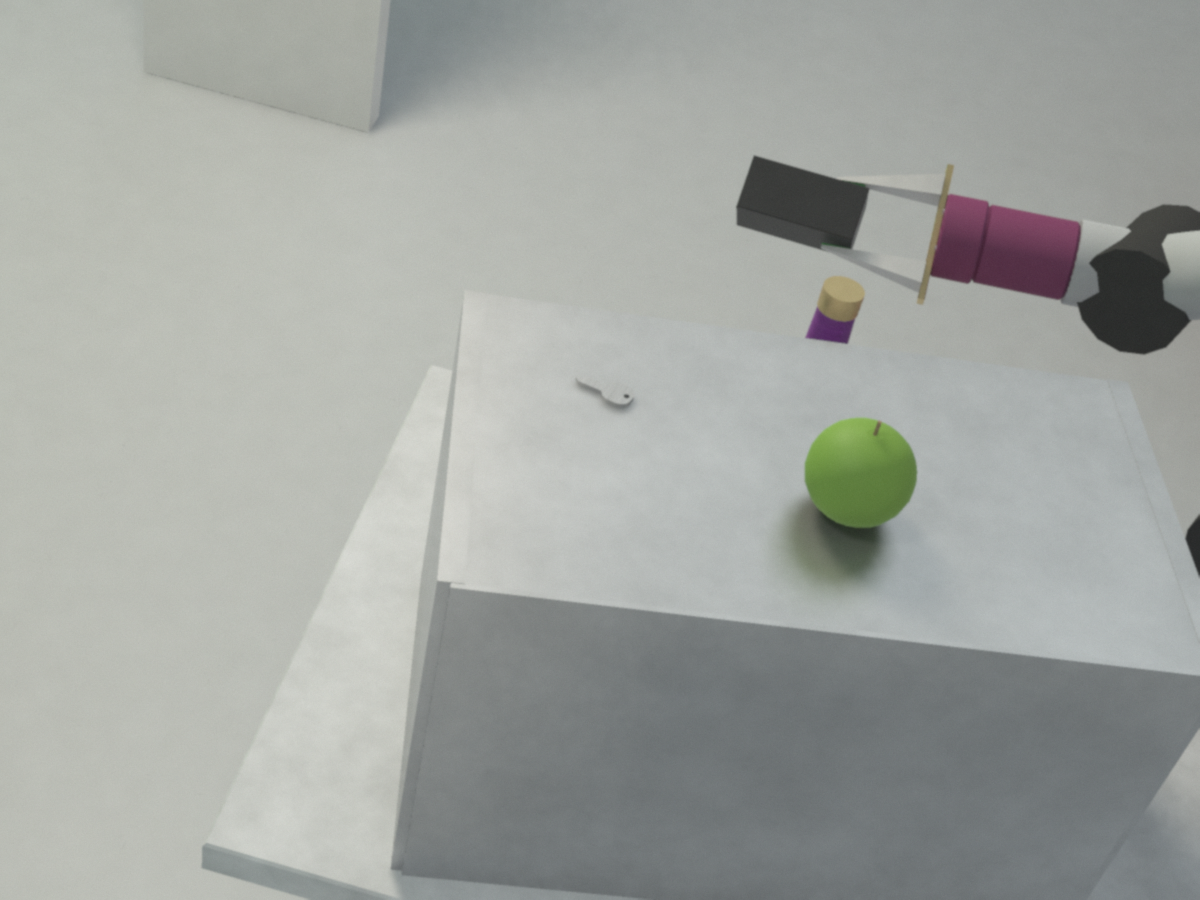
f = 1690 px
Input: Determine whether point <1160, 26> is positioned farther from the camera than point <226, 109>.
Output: Yes.
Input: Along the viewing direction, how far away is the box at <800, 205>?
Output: Around 1.46 m.
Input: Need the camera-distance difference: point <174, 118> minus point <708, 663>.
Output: Around 2.20 m, I think.
